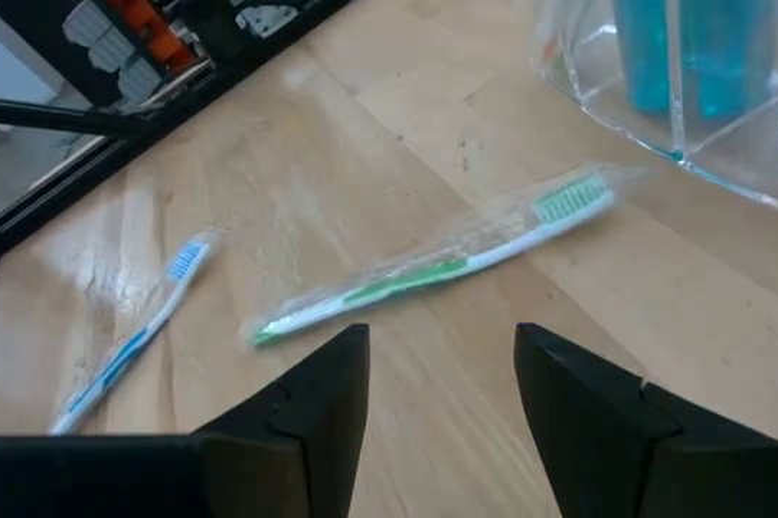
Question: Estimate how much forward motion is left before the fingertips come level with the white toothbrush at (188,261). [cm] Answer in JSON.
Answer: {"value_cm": 19.8}

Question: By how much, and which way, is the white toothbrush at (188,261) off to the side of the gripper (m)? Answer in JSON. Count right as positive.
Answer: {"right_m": -0.153}

